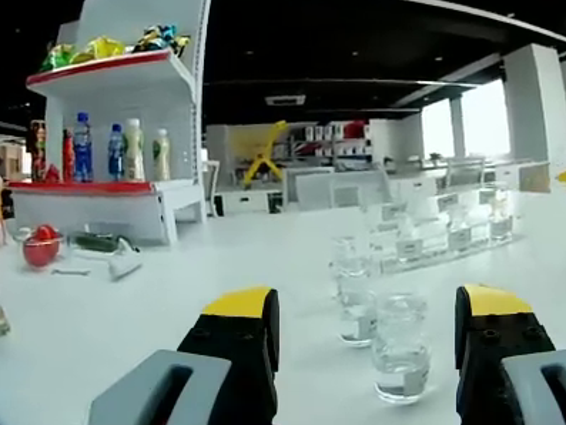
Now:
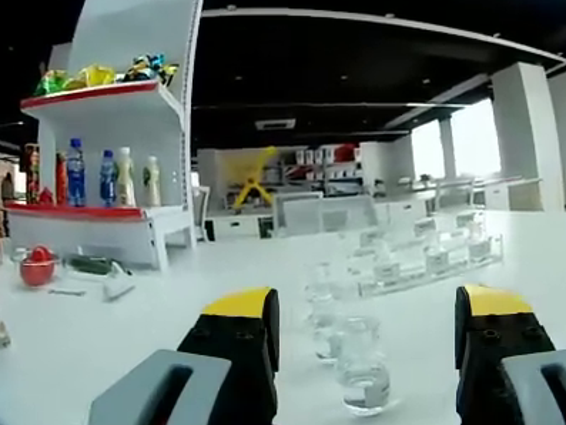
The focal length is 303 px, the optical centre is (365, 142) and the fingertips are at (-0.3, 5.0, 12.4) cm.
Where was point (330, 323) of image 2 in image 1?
[358, 301]
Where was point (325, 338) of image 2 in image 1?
[355, 318]
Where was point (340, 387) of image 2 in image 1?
[374, 372]
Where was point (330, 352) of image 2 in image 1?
[359, 334]
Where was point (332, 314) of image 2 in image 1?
[362, 292]
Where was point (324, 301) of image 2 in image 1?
[355, 278]
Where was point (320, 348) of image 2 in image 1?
[347, 330]
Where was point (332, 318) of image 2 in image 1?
[361, 297]
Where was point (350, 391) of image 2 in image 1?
[388, 378]
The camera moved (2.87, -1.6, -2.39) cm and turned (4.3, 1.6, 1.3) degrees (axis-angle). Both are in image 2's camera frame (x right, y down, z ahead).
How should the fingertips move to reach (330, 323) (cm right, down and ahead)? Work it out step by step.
Match in image 1: (358, 301)
Lens distortion: too large to triangulate
Depth ≈ 29.0 cm
Right of the camera ≈ -4.0 cm
Down from the camera ≈ 19.9 cm
Offset = (right, down, depth) - fingertips = (-4.0, 19.9, 29.0) - (-0.3, 5.0, 12.4) = (-3.7, 14.9, 16.6) cm
Between the fingers? no
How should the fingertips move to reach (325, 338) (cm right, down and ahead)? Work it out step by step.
Match in image 1: (355, 318)
Lens distortion: too large to triangulate
Depth ≈ 28.4 cm
Right of the camera ≈ -4.5 cm
Down from the camera ≈ 21.8 cm
Offset = (right, down, depth) - fingertips = (-4.5, 21.8, 28.4) - (-0.3, 5.0, 12.4) = (-4.2, 16.8, 16.0) cm
Between the fingers? no
